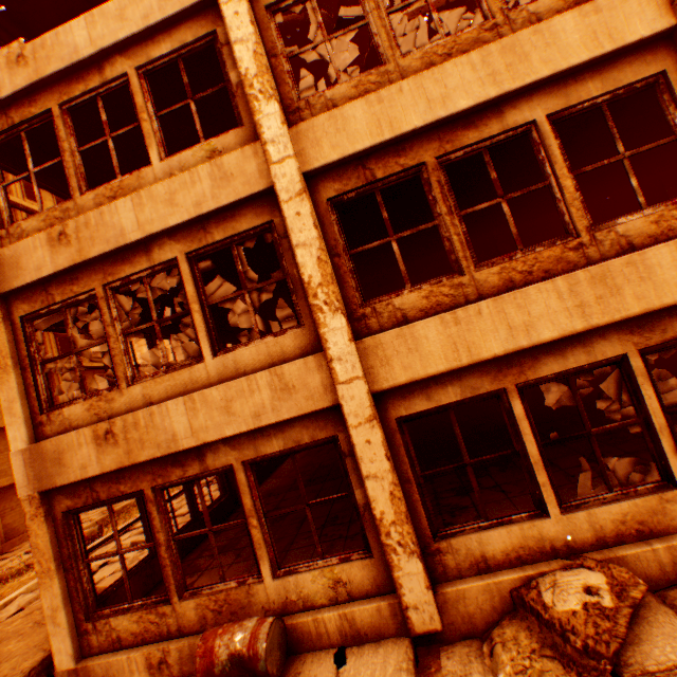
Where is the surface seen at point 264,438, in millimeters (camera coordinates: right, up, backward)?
(-979, -1331, -4508)

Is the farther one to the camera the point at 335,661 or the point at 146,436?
the point at 146,436

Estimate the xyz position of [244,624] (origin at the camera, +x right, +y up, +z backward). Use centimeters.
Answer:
(-110, -337, -399)

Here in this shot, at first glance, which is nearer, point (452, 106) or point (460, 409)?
point (452, 106)

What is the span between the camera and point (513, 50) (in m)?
4.12

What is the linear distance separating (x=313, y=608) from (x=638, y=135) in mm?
10593

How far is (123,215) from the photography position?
4871mm

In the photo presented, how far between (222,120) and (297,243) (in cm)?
496

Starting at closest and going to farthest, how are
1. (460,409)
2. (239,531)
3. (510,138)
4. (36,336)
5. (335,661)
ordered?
(335,661) → (510,138) → (36,336) → (239,531) → (460,409)

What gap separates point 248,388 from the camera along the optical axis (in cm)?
445

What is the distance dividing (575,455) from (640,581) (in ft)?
10.8

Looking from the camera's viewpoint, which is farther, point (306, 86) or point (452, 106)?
point (306, 86)

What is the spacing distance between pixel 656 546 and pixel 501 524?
1.52 metres

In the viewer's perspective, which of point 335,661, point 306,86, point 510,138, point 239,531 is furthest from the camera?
point 306,86

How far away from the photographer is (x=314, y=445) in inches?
176

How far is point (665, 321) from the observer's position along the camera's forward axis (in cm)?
384

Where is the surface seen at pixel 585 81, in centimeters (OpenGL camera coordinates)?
(299, 311, -410)

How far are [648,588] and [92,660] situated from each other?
6997 mm

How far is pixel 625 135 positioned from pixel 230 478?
40.7ft

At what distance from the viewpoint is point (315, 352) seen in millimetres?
4457

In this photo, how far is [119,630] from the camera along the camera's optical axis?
4.70 metres

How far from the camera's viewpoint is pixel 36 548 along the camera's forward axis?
15.9 feet

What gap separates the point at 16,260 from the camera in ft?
16.8
